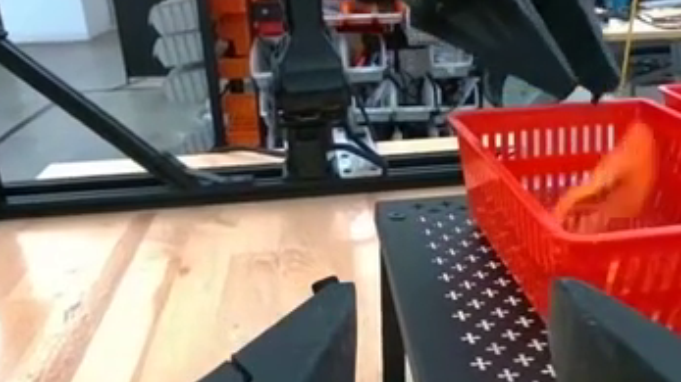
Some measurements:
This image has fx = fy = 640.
Input: For the spot at pixel (436,53) and the spot at pixel (625,108), which is farther from the camera?
Output: The spot at pixel (436,53)
Input: So how far away from us is the spot at pixel (621,265) in this picture? No need to be exact.
Output: 0.20 m
Input: Could you estimate how far the spot at pixel (173,49) is from the camera? No need to be exact.
Output: 2.74 m
Input: Camera distance of the spot at pixel (562,65)? No need to be exact.
Output: 0.28 m
Input: Is the spot at pixel (210,40) less than 1 m away from where the picture was taken? True or false?
Output: False
Input: How far would I have to move to get from the spot at pixel (625,108) to the spot at pixel (173,49) in a straight line? No need to be exact.
Output: 2.61 m
Input: Range to the spot at pixel (452,169)? No need to be exact.
Output: 0.74 m
